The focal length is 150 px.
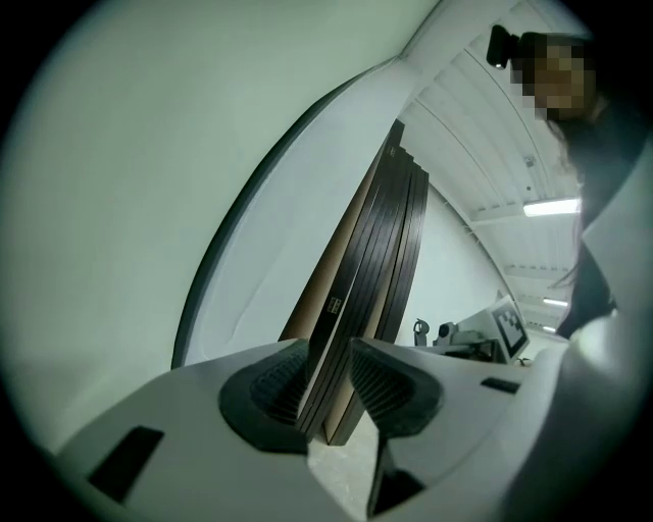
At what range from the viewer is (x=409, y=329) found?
68.97 inches

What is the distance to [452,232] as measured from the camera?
2023mm

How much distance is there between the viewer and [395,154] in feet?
1.852

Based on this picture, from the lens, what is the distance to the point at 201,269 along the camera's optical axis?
1.152 feet

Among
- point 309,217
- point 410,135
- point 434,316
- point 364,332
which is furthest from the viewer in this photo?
point 434,316

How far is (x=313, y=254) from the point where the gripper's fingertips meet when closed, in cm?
34.5

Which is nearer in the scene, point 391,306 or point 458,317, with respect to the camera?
point 391,306

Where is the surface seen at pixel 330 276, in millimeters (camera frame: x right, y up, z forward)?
(9, -49, 503)

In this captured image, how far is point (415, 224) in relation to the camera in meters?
0.731

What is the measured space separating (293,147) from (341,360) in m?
0.808

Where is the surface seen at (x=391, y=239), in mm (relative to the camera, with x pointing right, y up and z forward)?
(295, 106, 673)

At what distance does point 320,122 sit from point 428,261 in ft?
6.601

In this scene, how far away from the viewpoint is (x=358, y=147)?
456 mm

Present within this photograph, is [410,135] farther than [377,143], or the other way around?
[410,135]

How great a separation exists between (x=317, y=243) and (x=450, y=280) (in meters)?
2.521

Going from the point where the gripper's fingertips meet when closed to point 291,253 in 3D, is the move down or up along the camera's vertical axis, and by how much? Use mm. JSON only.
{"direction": "up", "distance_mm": 78}

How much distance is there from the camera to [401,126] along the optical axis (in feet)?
1.874

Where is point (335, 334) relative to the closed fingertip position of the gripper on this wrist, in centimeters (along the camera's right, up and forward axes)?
(2.3, -23.3, 45.8)

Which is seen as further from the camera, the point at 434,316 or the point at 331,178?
the point at 434,316

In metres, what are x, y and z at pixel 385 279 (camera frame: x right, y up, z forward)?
(0.263, -0.082, 0.671)

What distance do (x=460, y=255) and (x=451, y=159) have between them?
1.520 metres

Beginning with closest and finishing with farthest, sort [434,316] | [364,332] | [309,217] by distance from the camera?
[309,217] < [364,332] < [434,316]

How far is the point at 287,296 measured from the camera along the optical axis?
435mm

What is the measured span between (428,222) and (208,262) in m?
2.339

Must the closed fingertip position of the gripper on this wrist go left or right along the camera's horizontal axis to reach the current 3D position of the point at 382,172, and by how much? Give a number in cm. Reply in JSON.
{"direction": "right", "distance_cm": 21.3}

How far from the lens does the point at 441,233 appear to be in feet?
6.369

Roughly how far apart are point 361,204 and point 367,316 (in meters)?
0.461
